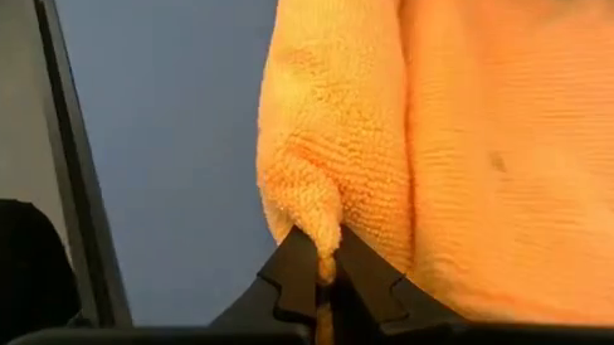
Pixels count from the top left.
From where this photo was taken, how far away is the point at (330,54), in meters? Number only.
0.117
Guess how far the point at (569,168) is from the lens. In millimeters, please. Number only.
139
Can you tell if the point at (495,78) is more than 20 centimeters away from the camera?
No
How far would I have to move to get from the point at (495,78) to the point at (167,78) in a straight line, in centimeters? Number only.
15.1
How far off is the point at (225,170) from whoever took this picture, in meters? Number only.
0.170
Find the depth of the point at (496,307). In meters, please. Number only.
0.121
